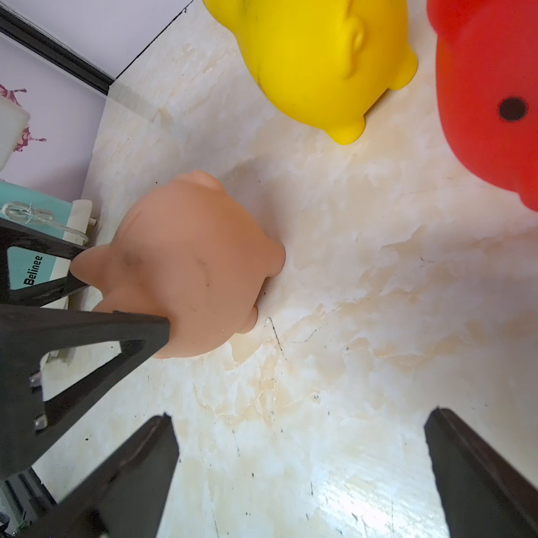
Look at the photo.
gripper pushed 62 millimetres where it points... still short of the yellow plastic pig? Answer yes or no.

yes

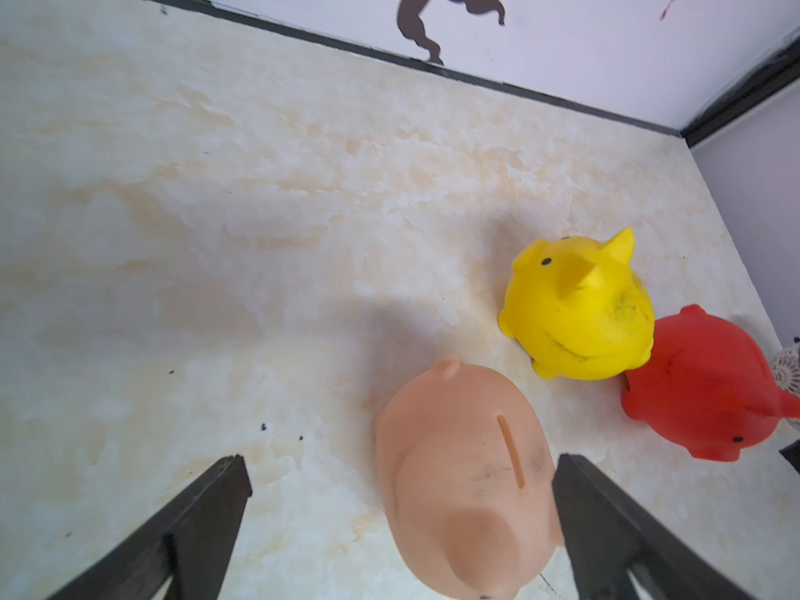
gripper pushed 200 millimetres where it points... still short of the red pig? Answer yes or no.

no

